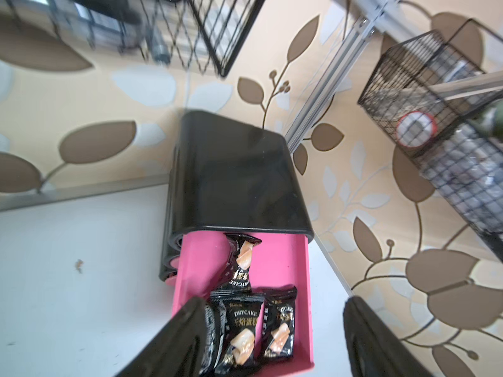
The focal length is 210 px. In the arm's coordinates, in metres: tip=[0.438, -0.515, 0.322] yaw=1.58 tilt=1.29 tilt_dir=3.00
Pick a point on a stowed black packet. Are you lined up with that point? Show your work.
Stowed black packet: pixel (234, 280)
Where the gripper would land if lowered vertically: (168, 375)
Error right in the image ≈ 0.027 m
Error up in the image ≈ 0.071 m
Image right, in the arm's axes = (cos(yaw), sin(yaw)) = (cos(1.58), sin(1.58)) = (-0.009, 1.000)
Image up, in the arm's axes = (-sin(yaw), cos(yaw)) = (-1.000, -0.009)
Move = error right × image right + error up × image up = 0.027 × (-0.009, 1.000) + 0.071 × (-1.000, -0.009) = (-0.071, 0.026) m
Target = tip + move = (0.438, -0.515) + (-0.071, 0.026) = (0.367, -0.489) m
Distance to move = √((-0.071)² + 0.026²) = 0.076 m
Lined up (within 0.02 m)? 0.076 ≥ 0.02, so no
